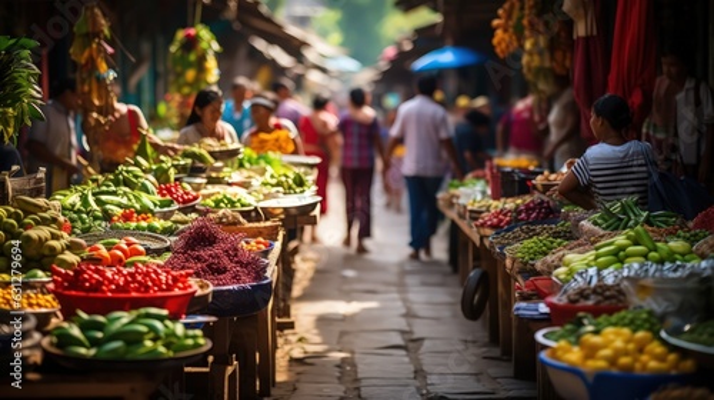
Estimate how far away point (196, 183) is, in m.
10.711
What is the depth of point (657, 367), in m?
5.223
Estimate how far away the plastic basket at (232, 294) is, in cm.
681.6
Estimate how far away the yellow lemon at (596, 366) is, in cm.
523.8
